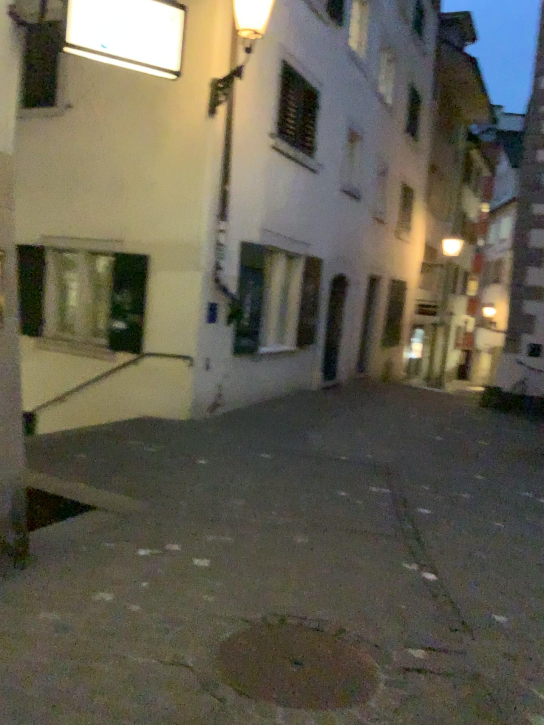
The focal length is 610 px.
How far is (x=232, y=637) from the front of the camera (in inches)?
109

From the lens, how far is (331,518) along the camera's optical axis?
482 cm

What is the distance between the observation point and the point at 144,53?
12.3 ft

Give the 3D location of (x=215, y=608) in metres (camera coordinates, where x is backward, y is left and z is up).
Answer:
(-3.05, 0.28, -1.28)

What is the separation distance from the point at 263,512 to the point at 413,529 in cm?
117

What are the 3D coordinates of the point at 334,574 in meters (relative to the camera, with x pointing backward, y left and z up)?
(-3.71, -0.39, -1.35)

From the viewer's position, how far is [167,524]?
4.36m

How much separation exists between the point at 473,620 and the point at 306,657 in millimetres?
1104

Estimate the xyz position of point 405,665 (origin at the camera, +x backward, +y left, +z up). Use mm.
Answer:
(-2730, -605, -1403)

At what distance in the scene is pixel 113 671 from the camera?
237cm

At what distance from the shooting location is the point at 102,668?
2.38m

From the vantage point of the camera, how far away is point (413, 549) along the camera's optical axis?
4.28 metres

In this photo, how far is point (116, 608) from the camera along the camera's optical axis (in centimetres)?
293

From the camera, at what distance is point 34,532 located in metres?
4.03

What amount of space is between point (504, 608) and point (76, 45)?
4093mm
